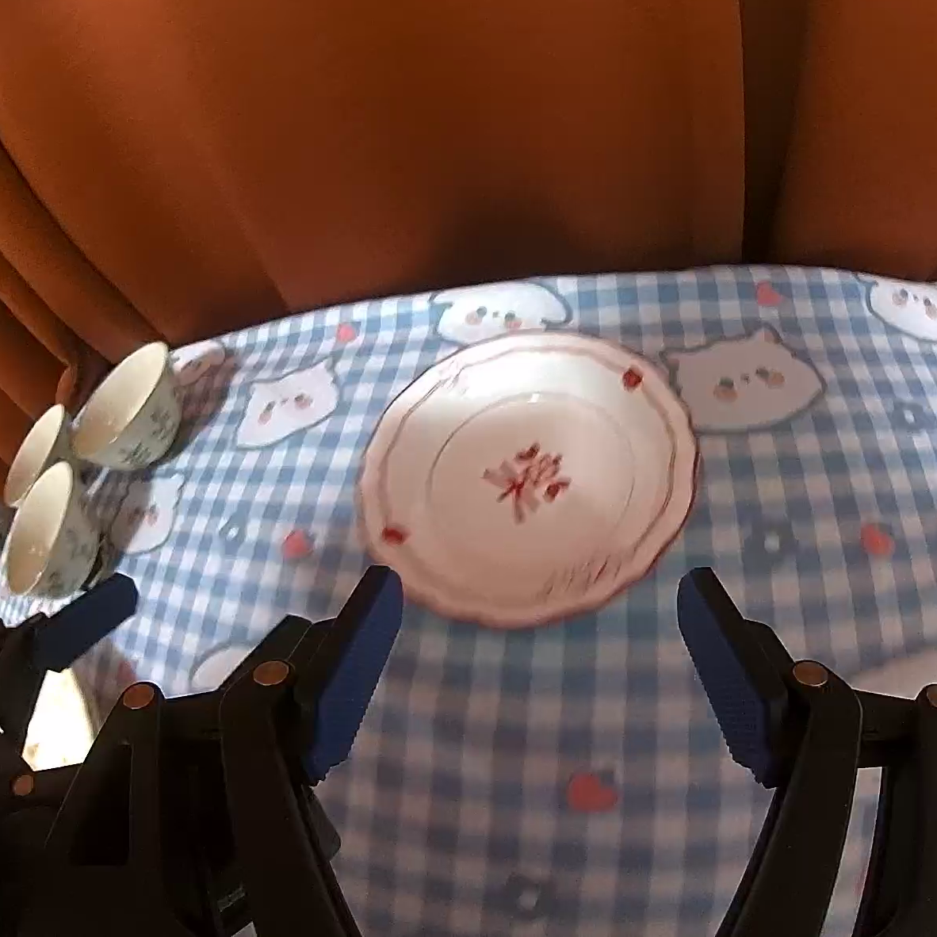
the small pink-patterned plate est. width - 172 mm
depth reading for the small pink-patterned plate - 267 mm
